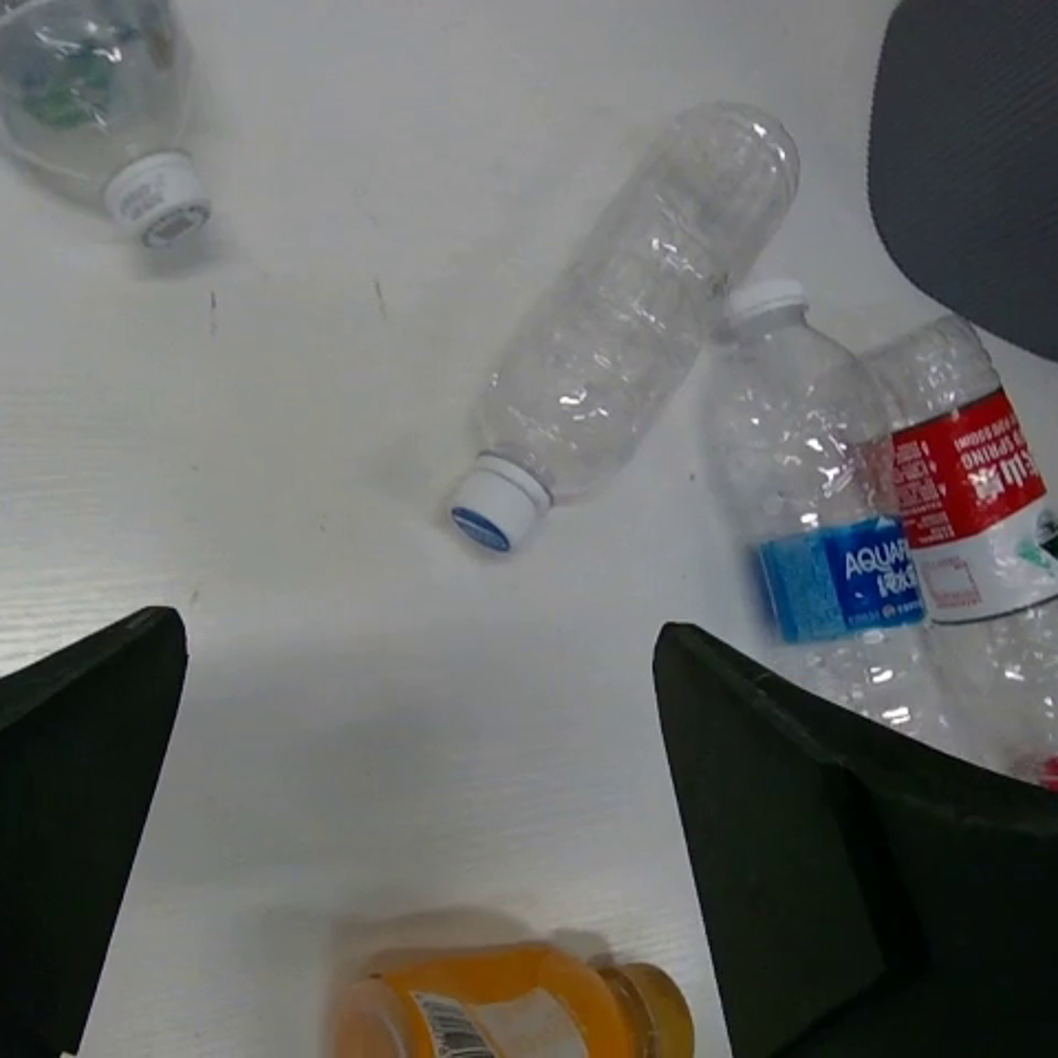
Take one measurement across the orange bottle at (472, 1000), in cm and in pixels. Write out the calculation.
Real size ≈ 12.0 cm
Edge pixels: (338, 1000), (684, 1000)
Apparent size = 684 - 338 = 346 px
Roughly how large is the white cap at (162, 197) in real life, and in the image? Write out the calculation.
Real size ≈ 2.9 cm
Edge pixels: (115, 221), (198, 180)
Apparent size = √((198 - 115)² + (221 - 180)²) = 93 px
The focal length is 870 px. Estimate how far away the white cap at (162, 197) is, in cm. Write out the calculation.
Distance from the camera = focal length · real size / apparent size = 870 · 2.9 / 93 = 27.1 cm
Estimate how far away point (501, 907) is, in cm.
31.5
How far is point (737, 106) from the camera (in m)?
0.419
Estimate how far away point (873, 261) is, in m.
0.439
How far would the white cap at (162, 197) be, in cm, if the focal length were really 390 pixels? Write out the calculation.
Distance from the camera = focal length · real size / apparent size = 390 · 2.9 / 93 = 12.2 cm
